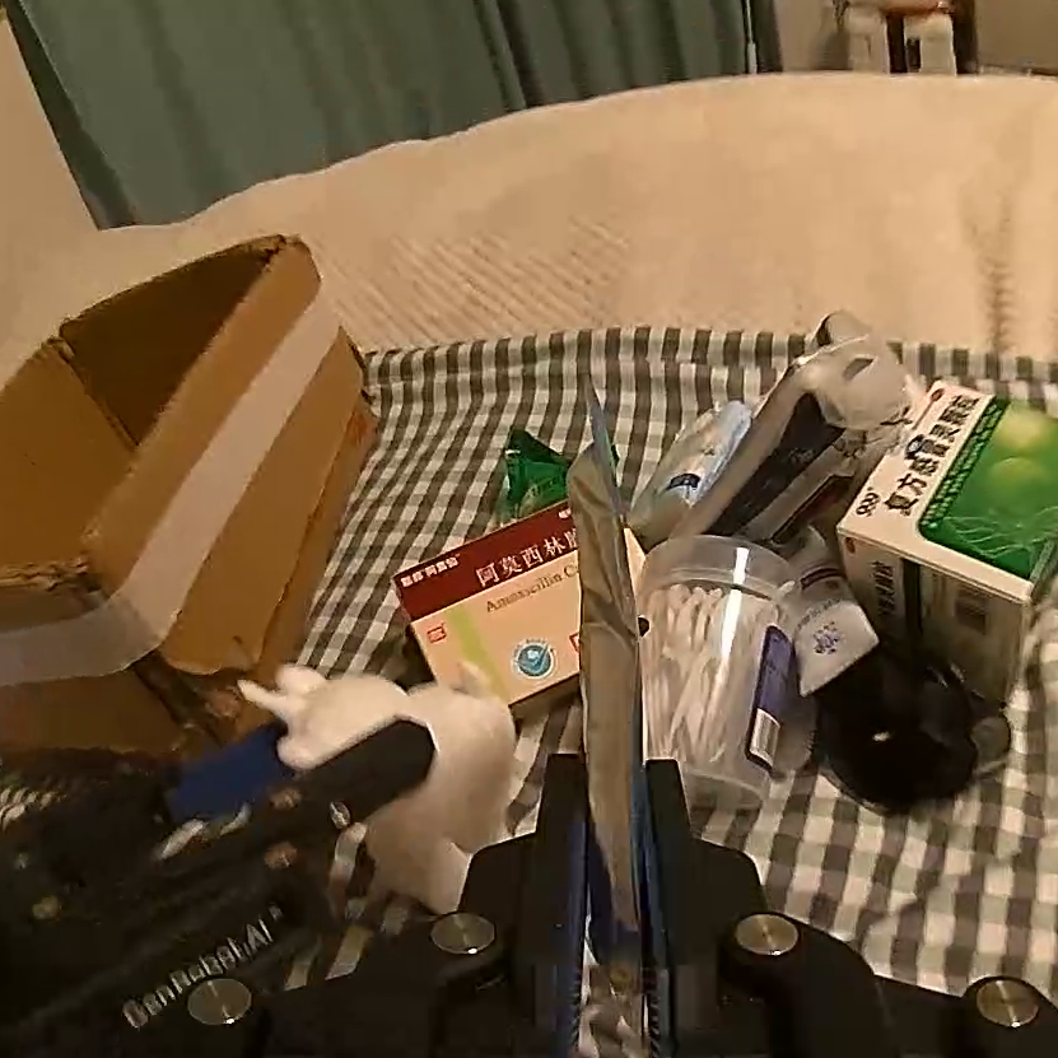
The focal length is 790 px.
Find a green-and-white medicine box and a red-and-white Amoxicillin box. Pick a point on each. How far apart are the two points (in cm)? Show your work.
Green-and-white medicine box: at (972, 513), depth: about 25.2 cm
Red-and-white Amoxicillin box: at (503, 614), depth: about 31.4 cm
Offset in the image plane: about 17.2 cm
Depth offset = 31.4 - 25.2 = 6.2 cm
Total distance = sqrt(offset in the image plane^2 + depth offset^2) = sqrt(17.2^2 + 6.2^2) = 18.3 cm
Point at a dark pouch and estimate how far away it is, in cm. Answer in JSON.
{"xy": [812, 448], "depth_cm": 26.9}
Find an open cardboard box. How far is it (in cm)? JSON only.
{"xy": [140, 485], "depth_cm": 25.5}
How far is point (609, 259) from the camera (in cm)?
49.2
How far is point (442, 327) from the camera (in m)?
0.520
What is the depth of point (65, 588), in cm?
22.7
